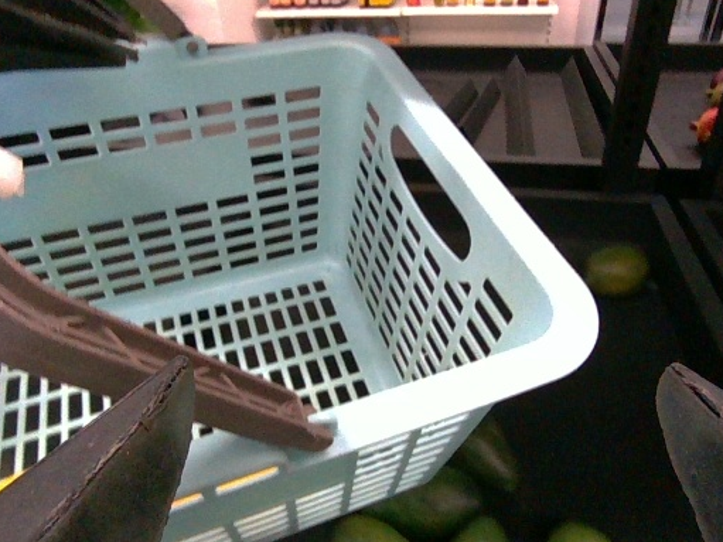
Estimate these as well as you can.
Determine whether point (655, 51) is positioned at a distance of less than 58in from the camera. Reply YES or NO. YES
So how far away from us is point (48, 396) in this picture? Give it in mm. Around 401mm
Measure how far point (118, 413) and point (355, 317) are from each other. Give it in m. Around 0.366m
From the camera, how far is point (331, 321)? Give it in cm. Around 44.7cm
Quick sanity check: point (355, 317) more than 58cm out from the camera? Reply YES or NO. NO
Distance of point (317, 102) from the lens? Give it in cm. Around 39.3cm
